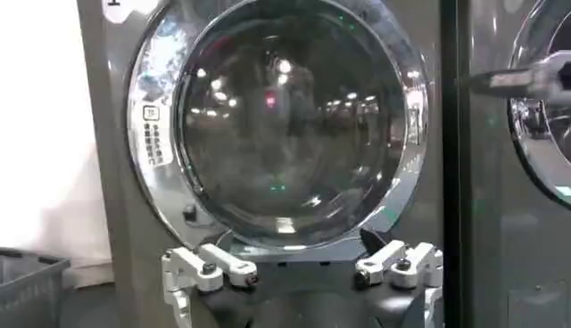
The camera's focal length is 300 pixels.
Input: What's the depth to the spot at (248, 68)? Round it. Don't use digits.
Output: Fifty-five centimetres
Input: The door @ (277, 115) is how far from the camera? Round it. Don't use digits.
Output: Fifty-eight centimetres
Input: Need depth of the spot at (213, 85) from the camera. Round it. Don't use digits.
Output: Fifty-four centimetres
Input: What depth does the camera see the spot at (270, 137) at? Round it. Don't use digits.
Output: Fifty-eight centimetres
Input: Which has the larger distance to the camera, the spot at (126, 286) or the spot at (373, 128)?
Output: The spot at (373, 128)
